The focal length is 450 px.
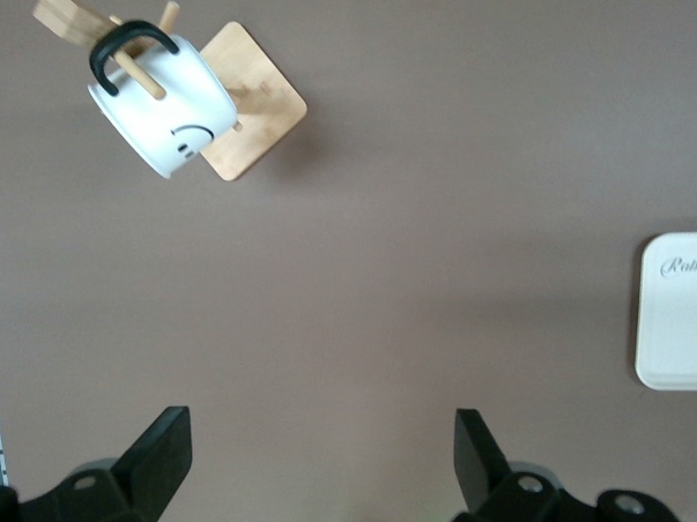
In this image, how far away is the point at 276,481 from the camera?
0.724m

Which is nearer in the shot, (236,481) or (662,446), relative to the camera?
(662,446)

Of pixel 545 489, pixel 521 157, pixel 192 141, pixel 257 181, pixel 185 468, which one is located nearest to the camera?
pixel 545 489

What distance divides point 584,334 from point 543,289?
0.088 meters

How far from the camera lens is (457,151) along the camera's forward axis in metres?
0.616

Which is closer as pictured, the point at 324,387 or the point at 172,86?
the point at 172,86

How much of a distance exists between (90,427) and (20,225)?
35.0 cm

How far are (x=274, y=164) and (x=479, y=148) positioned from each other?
0.945ft

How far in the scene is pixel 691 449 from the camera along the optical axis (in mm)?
639

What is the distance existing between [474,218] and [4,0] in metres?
0.752

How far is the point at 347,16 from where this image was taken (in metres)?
0.606

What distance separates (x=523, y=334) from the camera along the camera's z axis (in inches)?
25.29

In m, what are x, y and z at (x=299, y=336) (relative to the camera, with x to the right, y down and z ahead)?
(-0.074, 0.115, 0.682)

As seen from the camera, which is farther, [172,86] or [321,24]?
[321,24]

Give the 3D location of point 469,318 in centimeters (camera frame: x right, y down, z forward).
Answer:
(17.6, 8.3, 64.8)

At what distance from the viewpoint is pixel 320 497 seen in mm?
719

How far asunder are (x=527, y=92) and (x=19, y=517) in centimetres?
64.9

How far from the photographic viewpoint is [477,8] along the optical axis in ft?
1.921

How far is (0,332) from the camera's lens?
0.740m

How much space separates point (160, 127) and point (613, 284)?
1.959ft

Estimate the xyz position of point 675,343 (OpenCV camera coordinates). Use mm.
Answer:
(455, 115, 613)

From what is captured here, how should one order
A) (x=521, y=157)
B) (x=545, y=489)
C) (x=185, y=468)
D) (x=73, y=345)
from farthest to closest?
(x=73, y=345)
(x=521, y=157)
(x=185, y=468)
(x=545, y=489)

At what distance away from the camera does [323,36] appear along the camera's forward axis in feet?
2.011
